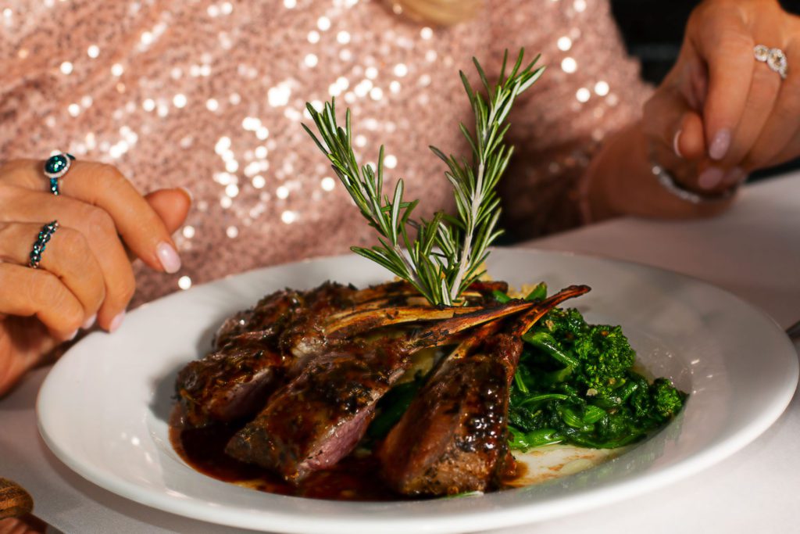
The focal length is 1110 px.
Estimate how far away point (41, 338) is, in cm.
47.4
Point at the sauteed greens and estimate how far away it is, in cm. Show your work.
Position in the image: (582, 387)
Endpoints: (520, 364), (670, 417)
Span in pixels = √((670 - 520)² + (417 - 364)²) = 159 px
Actual span ≈ 5.7 cm
Distance from the camera = focal length · actual span / span in pixels = 1110 · 5.7 / 159 = 39.8 cm
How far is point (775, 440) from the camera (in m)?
0.369
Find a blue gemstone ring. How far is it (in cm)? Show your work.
Position in the image: (41, 242)
Endpoints: (31, 267), (53, 221)
Span in pixels = √((53 - 31)² + (267 - 221)²) = 51 px
Actual span ≈ 2.0 cm
Distance from the camera = focal length · actual span / span in pixels = 1110 · 2.0 / 51 = 43.5 cm
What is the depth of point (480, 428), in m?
0.350
